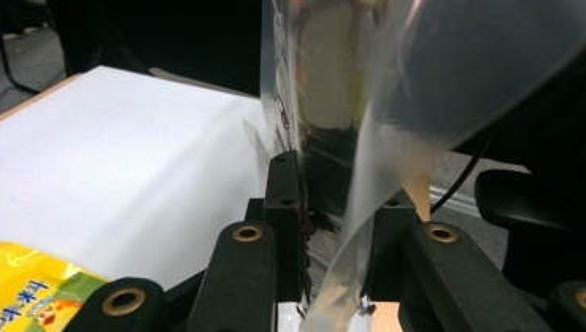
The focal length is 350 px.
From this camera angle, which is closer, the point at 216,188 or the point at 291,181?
the point at 291,181

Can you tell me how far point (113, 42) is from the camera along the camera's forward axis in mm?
1001

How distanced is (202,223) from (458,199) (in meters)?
1.192

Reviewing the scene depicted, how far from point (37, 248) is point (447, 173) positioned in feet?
4.508

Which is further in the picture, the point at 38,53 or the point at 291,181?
the point at 38,53

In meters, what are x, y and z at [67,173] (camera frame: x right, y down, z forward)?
(-0.252, 0.009, 0.381)

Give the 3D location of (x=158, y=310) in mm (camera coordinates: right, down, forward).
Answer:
(-22, 24, 56)

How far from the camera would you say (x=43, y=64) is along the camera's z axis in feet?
5.957

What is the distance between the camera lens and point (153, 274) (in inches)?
11.75

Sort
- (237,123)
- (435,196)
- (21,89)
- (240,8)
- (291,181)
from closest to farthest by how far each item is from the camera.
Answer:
(291,181)
(237,123)
(240,8)
(435,196)
(21,89)

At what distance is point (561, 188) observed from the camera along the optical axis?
0.360 metres

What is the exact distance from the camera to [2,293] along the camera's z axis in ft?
0.860

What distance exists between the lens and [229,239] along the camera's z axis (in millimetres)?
71

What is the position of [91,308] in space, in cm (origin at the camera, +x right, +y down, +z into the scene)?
(-3.3, 2.3, 5.5)

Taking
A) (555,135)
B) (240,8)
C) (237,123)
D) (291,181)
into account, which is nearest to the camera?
(291,181)

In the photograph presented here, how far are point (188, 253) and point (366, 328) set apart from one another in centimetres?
16.9

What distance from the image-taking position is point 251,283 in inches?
2.33

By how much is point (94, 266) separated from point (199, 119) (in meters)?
0.242

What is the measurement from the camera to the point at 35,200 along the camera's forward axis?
0.349 m

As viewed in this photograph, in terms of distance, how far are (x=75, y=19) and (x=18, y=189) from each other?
1029 millimetres

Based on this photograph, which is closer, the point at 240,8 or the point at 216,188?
the point at 216,188

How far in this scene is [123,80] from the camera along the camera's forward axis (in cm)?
54.8

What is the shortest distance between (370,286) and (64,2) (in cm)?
140.0
